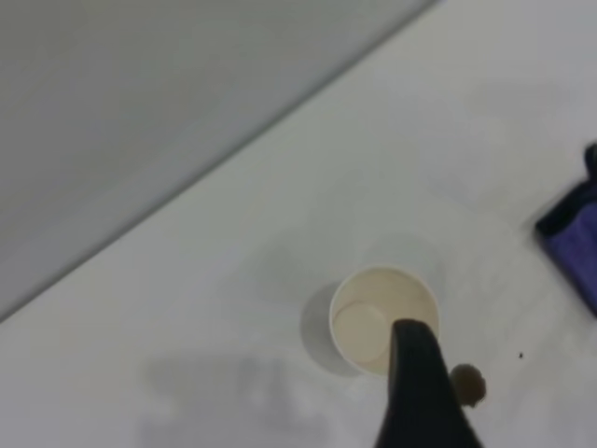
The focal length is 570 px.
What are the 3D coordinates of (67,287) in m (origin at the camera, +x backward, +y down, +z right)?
(-0.562, 0.056, -0.231)

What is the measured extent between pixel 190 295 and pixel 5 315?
0.178 metres

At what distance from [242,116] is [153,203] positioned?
131 mm

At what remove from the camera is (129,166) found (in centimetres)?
51.6

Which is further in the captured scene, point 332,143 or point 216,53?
point 332,143

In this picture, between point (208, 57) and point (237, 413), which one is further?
point (237, 413)

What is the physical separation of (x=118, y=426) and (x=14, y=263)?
0.174 m

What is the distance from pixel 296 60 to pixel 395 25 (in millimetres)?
164

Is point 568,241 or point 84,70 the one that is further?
point 568,241

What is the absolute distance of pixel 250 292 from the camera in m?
0.573

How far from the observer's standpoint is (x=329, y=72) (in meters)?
0.646

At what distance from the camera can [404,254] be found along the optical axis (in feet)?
1.955

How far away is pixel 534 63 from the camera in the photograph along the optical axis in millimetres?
671

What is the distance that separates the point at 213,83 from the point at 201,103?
22mm

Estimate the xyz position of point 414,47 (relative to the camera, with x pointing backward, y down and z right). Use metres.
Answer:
(-0.666, -0.213, 0.127)

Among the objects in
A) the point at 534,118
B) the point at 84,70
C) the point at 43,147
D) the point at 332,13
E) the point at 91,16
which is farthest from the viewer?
the point at 534,118

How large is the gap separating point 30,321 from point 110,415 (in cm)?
11.9

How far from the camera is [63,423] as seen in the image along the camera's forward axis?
528mm

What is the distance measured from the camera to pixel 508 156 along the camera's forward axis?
636 mm

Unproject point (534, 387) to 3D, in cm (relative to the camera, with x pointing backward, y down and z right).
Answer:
(-56.7, 15.5, 22.6)

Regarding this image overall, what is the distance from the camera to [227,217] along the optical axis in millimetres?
593

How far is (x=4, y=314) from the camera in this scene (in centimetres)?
55.9

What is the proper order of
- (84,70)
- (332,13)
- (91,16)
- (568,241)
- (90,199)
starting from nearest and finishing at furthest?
(91,16), (84,70), (90,199), (332,13), (568,241)
